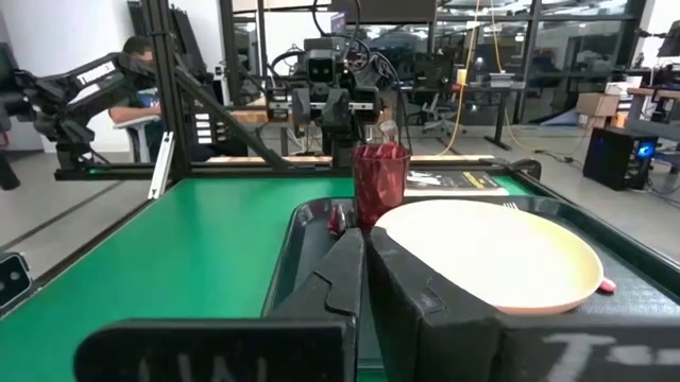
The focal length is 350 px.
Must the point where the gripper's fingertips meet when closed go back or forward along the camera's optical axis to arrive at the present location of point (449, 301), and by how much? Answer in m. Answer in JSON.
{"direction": "back", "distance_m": 0.046}

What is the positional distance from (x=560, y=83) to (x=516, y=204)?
499.1 cm

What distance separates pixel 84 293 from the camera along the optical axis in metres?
0.384

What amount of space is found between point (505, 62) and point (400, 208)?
476.1 cm

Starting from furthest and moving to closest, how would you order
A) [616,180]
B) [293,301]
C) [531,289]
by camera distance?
[616,180] > [531,289] > [293,301]

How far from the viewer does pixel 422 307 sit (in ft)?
0.201

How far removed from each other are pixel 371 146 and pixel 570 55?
5.166m

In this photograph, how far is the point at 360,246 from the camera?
3.52 inches

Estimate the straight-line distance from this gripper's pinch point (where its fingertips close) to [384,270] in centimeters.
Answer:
3.0

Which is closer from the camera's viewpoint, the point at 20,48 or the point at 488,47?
the point at 20,48

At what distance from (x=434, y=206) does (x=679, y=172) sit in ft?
13.749

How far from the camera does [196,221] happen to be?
565 mm

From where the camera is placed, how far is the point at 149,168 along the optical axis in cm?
78.9

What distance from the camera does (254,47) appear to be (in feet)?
15.232

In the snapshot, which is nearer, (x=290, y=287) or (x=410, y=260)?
(x=410, y=260)

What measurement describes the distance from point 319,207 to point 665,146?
4.058 m

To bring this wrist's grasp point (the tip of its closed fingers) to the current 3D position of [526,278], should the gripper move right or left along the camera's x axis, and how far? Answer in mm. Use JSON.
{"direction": "right", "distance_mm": 205}

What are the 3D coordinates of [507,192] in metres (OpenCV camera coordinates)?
(0.303, 0.005, 0.617)

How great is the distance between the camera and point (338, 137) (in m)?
0.726

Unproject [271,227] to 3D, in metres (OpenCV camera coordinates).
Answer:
(-0.104, 0.059, 0.542)

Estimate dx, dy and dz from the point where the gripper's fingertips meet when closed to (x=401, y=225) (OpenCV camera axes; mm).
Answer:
(69, 26, 327)

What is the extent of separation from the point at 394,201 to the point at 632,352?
0.478m

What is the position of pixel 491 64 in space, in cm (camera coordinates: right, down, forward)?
(197.4, -161.8, 442.8)

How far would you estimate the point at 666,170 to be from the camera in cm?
341.1

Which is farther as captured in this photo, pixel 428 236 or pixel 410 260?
pixel 428 236

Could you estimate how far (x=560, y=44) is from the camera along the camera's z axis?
4402 millimetres

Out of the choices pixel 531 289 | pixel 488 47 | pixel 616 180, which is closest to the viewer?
pixel 531 289
